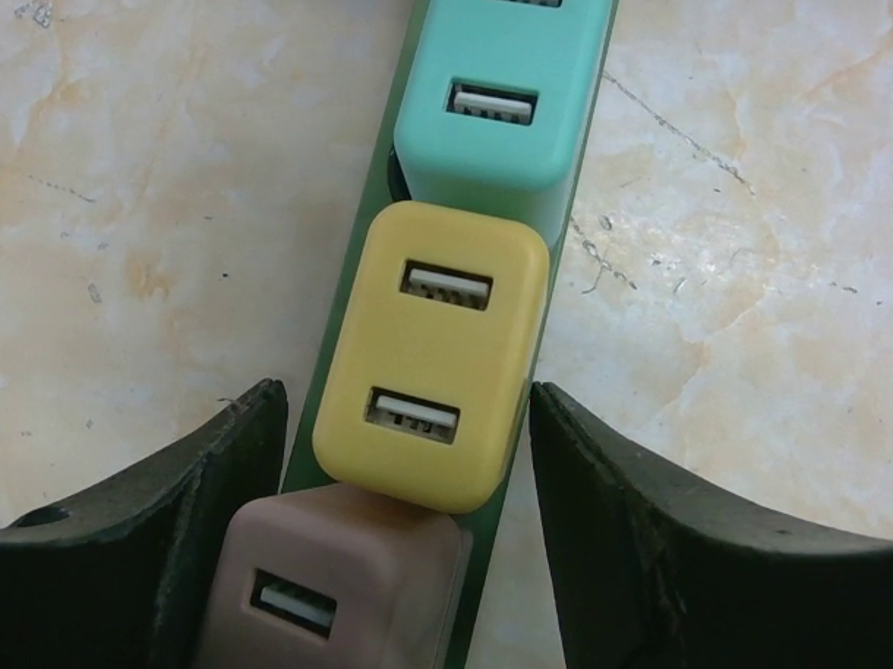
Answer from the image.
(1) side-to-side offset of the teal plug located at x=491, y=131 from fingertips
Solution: Approximately 1.1 centimetres right.
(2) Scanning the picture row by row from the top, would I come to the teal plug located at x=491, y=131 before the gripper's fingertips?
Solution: Yes.
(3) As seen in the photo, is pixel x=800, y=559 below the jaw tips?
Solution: Yes.
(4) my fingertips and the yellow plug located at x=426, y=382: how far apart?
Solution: I estimate 6.7 centimetres.
